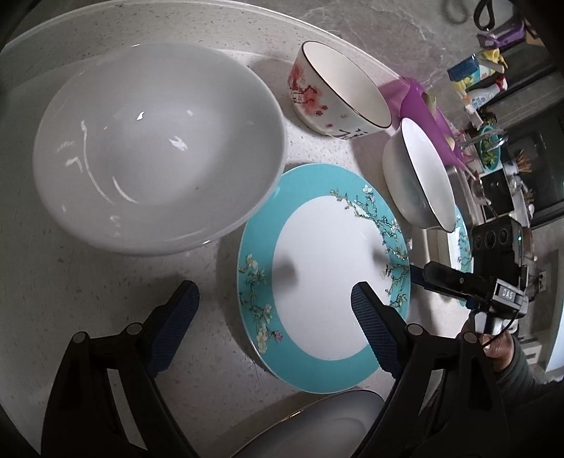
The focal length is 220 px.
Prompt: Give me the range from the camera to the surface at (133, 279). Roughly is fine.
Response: 11 centimeters

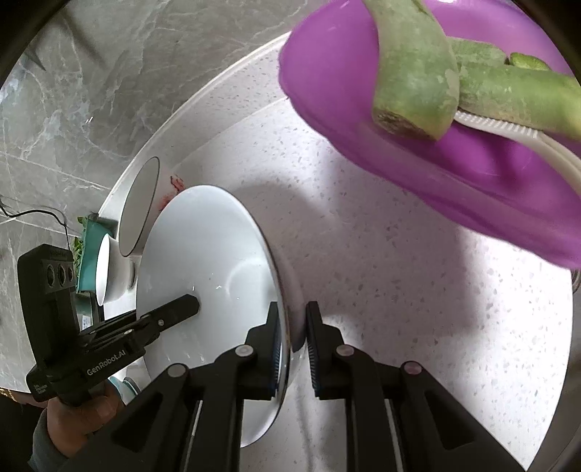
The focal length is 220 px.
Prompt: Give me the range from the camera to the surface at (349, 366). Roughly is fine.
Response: 7 centimeters

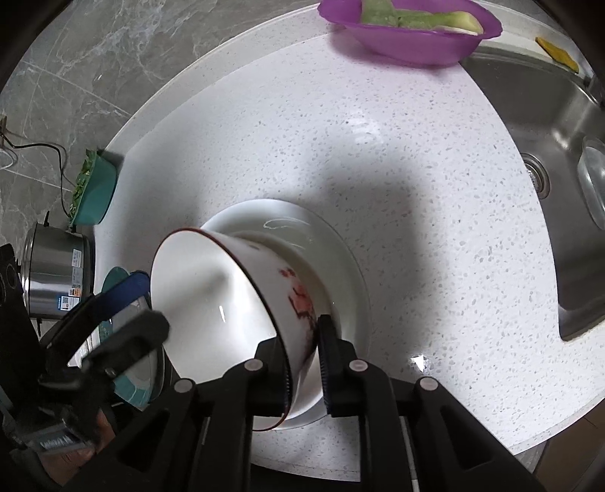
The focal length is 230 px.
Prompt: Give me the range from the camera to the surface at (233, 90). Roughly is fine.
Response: 27 centimeters

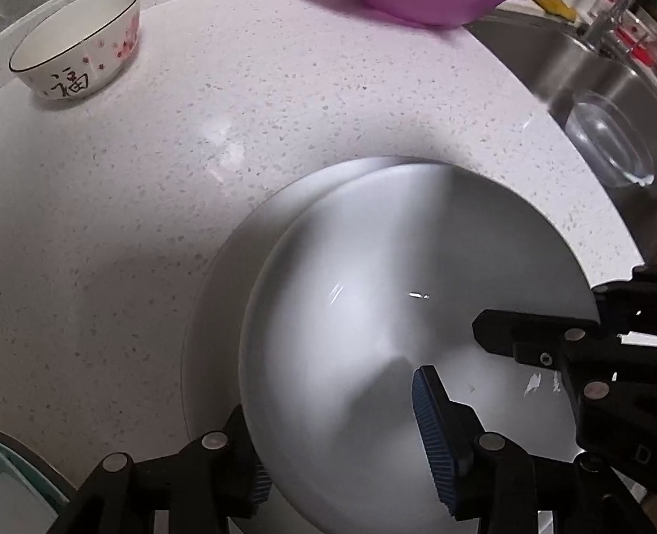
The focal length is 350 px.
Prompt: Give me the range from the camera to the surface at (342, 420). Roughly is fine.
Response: 12 centimeters

